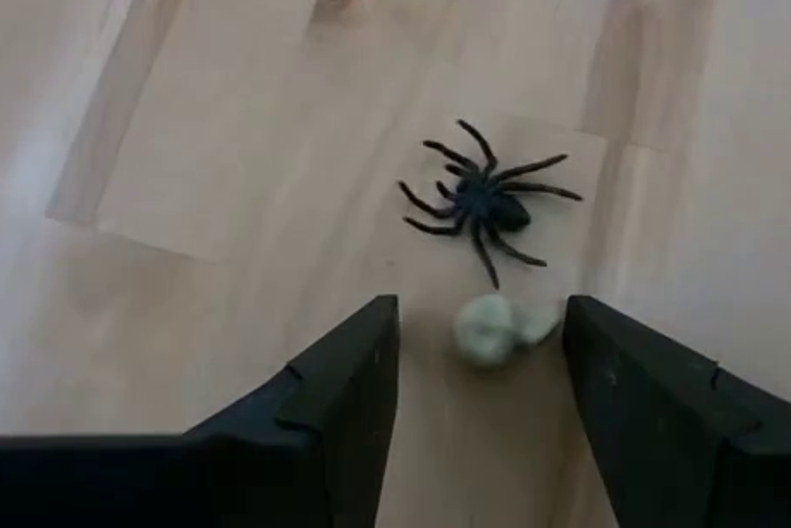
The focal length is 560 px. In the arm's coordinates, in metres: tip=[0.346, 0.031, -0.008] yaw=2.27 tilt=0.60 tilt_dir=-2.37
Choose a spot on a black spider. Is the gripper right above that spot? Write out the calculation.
Black spider: at (485, 202)
Going straight down, the gripper lands at: (486, 320)
Offset right in the image: about 0.001 m
Offset up in the image: about 0.024 m
Image right, in the arm's axes = (cos(yaw), sin(yaw)) = (cos(2.27), sin(2.27)) = (-0.644, 0.765)
Image up, in the arm's axes = (-sin(yaw), cos(yaw)) = (-0.765, -0.644)
Move = offset right * image right + offset up * image up = 0.001 * (-0.644, 0.765) + 0.024 * (-0.765, -0.644) = (-0.019, -0.015) m
New position = tip + move = (0.346, 0.031) + (-0.019, -0.015) = (0.327, 0.016) m
Distance to move = sqrt((-0.019)^2 + (-0.015)^2) = 0.024 m
Lined up (within 0.02 m)? 0.024 >= 0.02, so no
